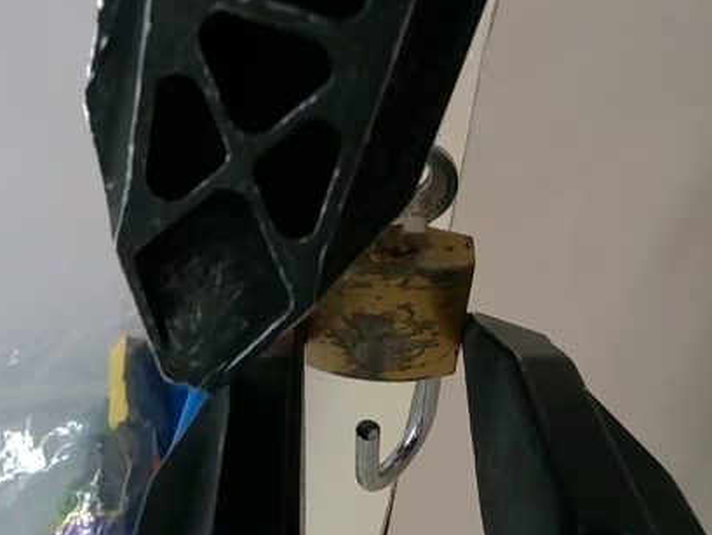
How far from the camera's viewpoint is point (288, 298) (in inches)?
2.40

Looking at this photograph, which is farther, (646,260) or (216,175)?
(646,260)

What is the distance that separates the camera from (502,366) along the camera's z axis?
0.272 feet

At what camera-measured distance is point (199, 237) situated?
61mm

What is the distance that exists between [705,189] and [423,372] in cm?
14.1

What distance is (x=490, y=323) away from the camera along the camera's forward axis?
0.098 metres

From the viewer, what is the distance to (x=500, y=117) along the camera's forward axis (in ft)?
1.090

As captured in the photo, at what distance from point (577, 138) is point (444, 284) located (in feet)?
0.638

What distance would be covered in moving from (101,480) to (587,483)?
432 mm

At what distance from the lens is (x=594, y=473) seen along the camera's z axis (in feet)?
0.211

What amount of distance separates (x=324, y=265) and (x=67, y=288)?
60.5cm

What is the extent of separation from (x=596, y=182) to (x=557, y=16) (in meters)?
0.114

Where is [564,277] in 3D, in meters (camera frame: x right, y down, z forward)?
(0.071, 0.004, 0.239)

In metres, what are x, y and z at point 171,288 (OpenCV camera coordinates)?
(-0.018, 0.002, 0.065)

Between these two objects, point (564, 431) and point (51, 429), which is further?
point (51, 429)

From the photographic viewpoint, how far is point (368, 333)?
97 millimetres

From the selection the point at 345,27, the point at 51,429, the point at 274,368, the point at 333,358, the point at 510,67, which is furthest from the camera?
the point at 51,429

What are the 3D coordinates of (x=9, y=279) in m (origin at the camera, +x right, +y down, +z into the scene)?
(-0.304, 0.010, 0.591)

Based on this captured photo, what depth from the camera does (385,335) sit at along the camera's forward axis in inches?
3.80

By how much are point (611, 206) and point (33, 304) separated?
51.5 cm

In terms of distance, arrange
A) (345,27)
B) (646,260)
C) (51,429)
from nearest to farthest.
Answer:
(345,27), (646,260), (51,429)

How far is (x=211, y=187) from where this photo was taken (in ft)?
0.200

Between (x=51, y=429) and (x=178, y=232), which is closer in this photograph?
(x=178, y=232)
